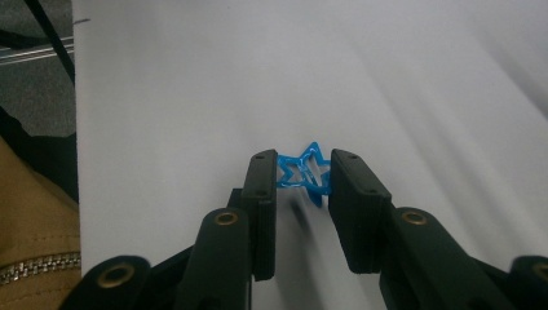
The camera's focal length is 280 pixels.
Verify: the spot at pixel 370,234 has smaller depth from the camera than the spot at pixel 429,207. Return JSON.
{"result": true}
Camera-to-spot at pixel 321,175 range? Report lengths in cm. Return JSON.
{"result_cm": 10.1}
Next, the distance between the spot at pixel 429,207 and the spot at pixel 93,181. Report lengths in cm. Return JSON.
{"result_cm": 14.4}
